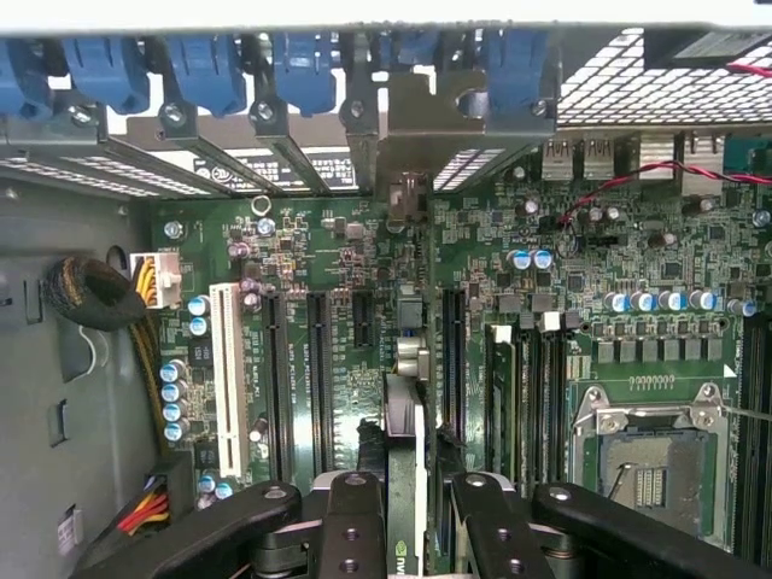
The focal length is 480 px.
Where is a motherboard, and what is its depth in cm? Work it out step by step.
Location: (574, 352)
Edge pixels: (160, 336), (745, 367)
Span in the image = sqrt((745 - 160)^2 + (367 - 336)^2) = 586 px
Physical span: about 27.7 cm
Depth = focal length * physical span / span in the image = 480 * 27.7 / 586 = 22.7 cm
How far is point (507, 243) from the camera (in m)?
0.22
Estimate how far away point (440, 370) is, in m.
0.22
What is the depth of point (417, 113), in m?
0.10
